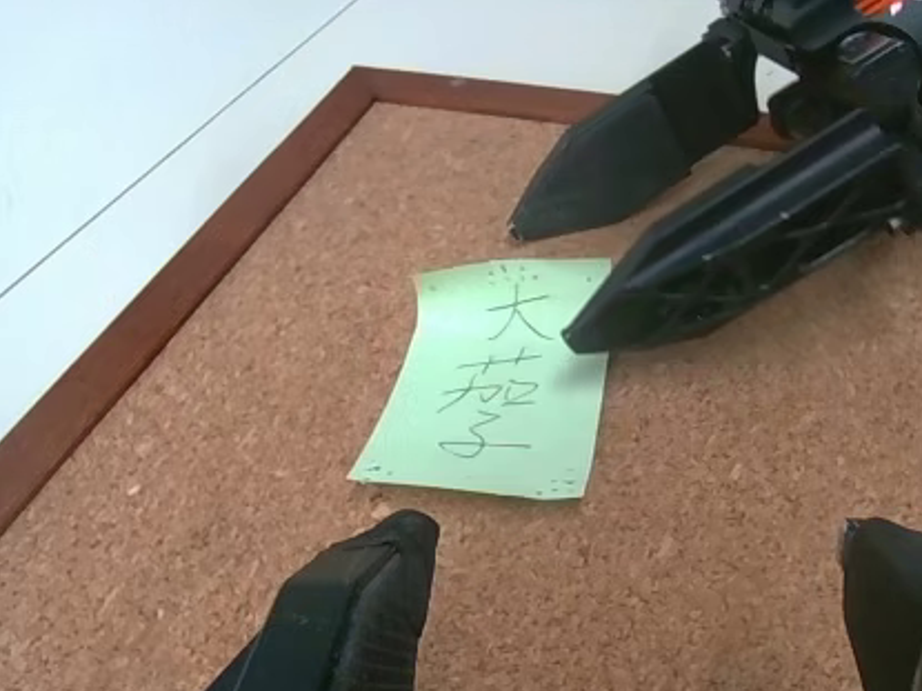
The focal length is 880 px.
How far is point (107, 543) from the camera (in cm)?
18.4
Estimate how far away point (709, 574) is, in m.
0.170
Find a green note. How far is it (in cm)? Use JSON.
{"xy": [494, 409], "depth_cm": 20.1}
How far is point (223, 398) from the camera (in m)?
0.210
